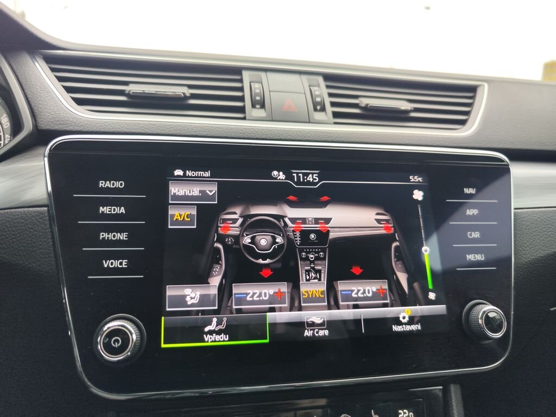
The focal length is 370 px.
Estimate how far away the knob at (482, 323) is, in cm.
23.0
